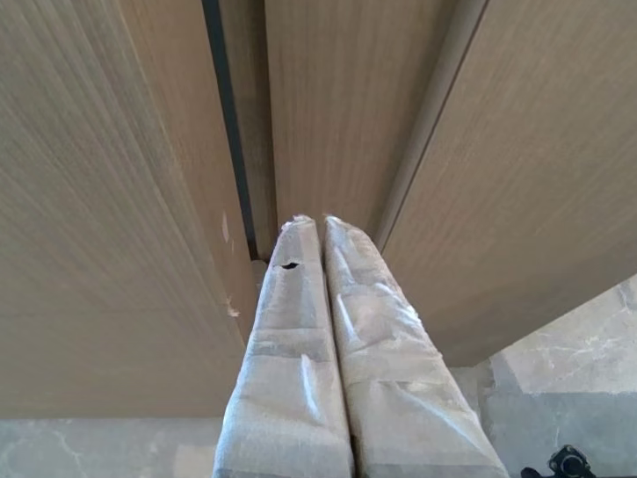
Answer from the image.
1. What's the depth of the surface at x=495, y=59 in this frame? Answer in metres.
0.177 metres
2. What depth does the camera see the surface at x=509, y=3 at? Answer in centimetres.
15.6 centimetres
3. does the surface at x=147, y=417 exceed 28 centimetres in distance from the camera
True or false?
true
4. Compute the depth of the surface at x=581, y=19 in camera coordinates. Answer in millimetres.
164 millimetres
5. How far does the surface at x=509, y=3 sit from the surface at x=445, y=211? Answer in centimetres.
12.8 centimetres
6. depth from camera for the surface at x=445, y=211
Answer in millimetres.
274 millimetres
